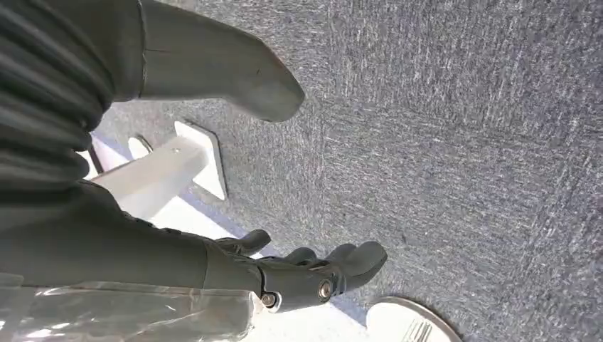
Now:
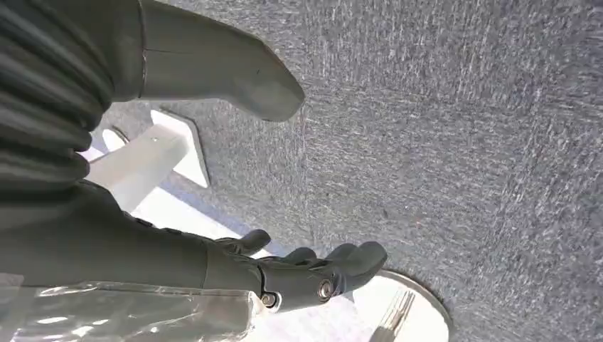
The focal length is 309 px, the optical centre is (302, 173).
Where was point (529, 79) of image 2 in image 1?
[564, 108]
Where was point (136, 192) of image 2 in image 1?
[154, 201]
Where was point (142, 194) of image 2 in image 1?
[160, 203]
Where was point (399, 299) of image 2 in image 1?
[414, 331]
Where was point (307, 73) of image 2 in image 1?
[329, 91]
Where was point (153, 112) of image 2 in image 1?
[177, 123]
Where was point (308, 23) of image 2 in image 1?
[332, 43]
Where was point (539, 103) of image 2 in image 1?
[575, 133]
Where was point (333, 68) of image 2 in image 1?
[355, 87]
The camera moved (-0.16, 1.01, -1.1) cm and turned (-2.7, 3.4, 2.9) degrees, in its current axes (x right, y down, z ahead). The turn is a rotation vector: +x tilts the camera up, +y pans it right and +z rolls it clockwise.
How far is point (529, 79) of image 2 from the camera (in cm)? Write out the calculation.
Match in image 1: (564, 108)
Lens distortion: small
With the camera's turn undone = (564, 108) rotated by (2.7, -3.4, -2.9) degrees = (533, 84)
Disparity in y = 84 − 79 = 5 px, too small to triangulate
Estimated depth ≈ 49.5 cm
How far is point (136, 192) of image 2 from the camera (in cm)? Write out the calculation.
Match in image 1: (154, 201)
Lens distortion: small
With the camera's turn undone = (154, 201) rotated by (2.7, -3.4, -2.9) degrees = (133, 195)
Disparity in x = 133 − 136 = -3 px, too small to triangulate
Estimated depth ≈ 107.9 cm
